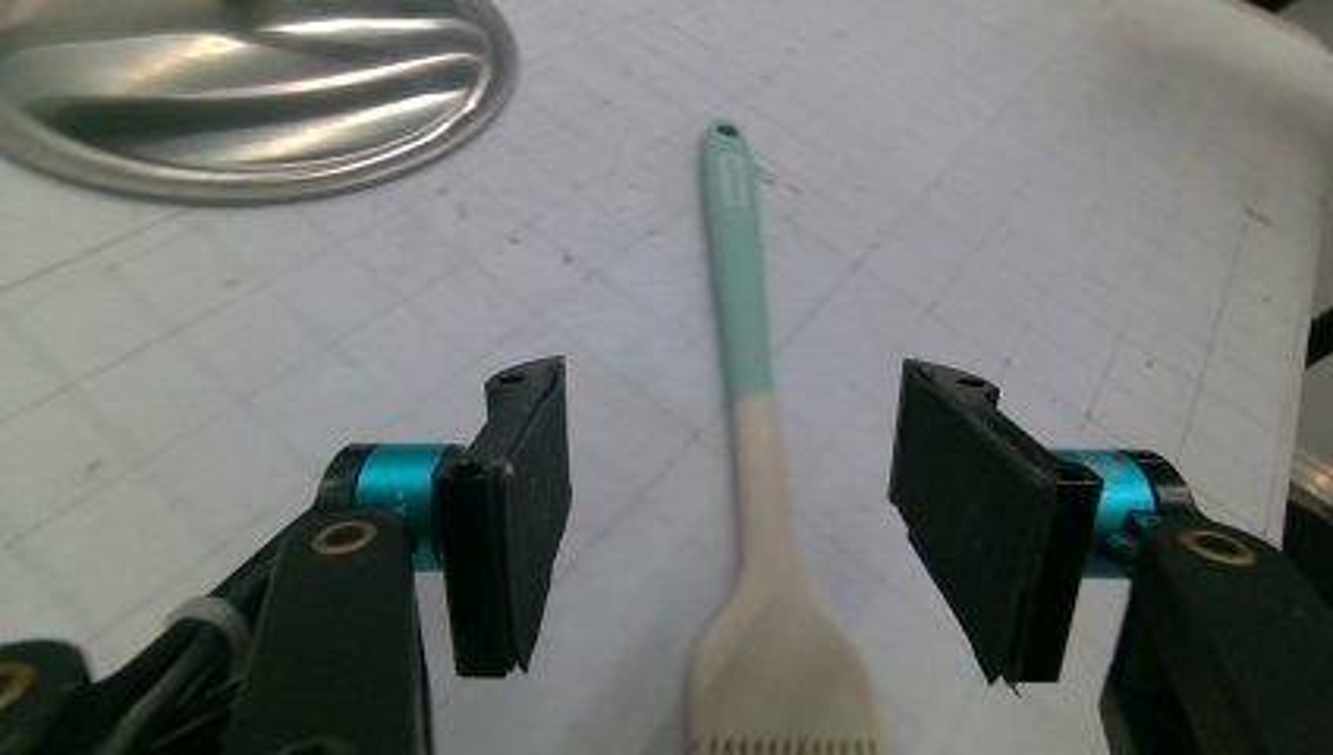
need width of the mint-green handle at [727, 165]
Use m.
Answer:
about 0.014 m
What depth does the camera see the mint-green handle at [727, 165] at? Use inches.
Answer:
about 7.9 in
